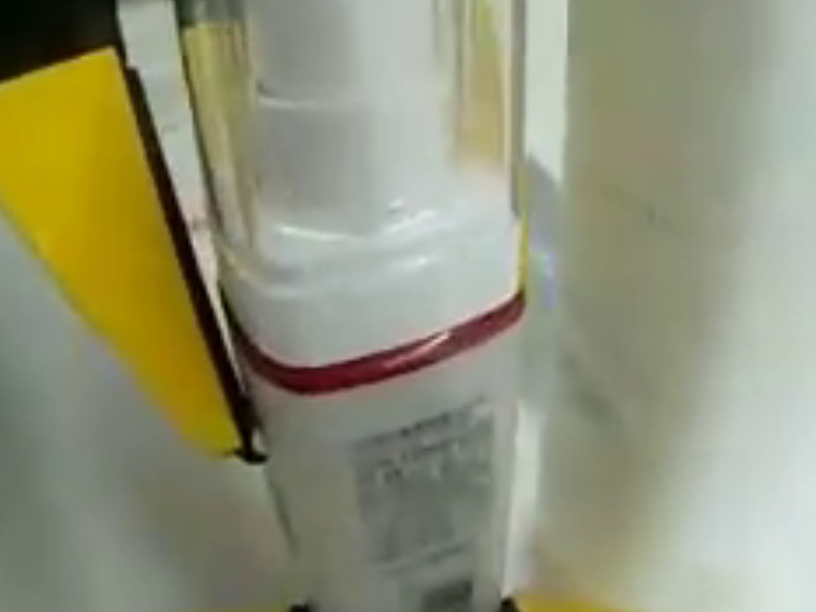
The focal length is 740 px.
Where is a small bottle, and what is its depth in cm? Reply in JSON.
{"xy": [351, 1], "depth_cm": 5.9}
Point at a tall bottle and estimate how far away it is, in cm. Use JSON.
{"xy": [684, 347], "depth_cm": 8.4}
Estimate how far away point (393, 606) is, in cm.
9.3
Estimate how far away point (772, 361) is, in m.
0.081
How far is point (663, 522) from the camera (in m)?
0.102
